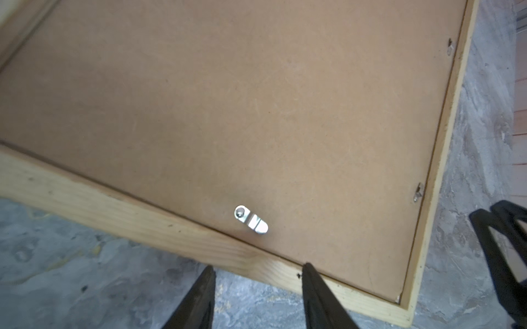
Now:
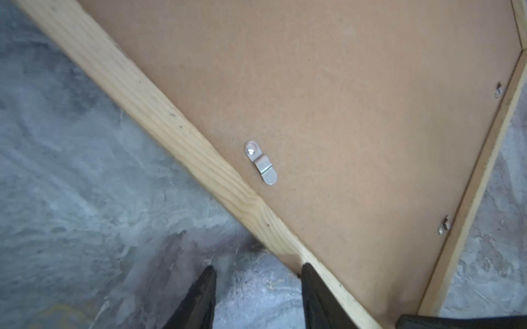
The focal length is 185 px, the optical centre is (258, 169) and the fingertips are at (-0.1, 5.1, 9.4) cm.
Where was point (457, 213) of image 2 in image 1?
[428, 178]
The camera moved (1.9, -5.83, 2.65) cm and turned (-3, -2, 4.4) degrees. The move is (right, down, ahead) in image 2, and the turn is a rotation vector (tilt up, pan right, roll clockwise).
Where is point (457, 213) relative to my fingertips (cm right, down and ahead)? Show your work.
Same point in image 1: (428, 178)
Lens distortion: small
Corrected for the turn = (428, 178) rotated by (3, 2, -4.4) degrees = (440, 155)
Shift in y = 155 − 213 = -58 px
Pixels from centre = 155 − 169 = -14 px
Depth = (focal length × move down − pixels from centre × move ahead) / shift = (185 × (-5.83) − (-14) × 2.65) / (-58) = (-1078.55 − (-37.1)) / (-58) = -1041.45 / (-58) = 18.0 cm
Right of the camera ≈ 19.5 cm
Down from the camera ≈ 3.9 cm
Offset = (right, down, depth) − fingertips = (19.5, 3.9, 18.0) − (-0.1, 5.1, 9.4) = (19.6, -1.2, 8.6) cm
Between the fingers? no
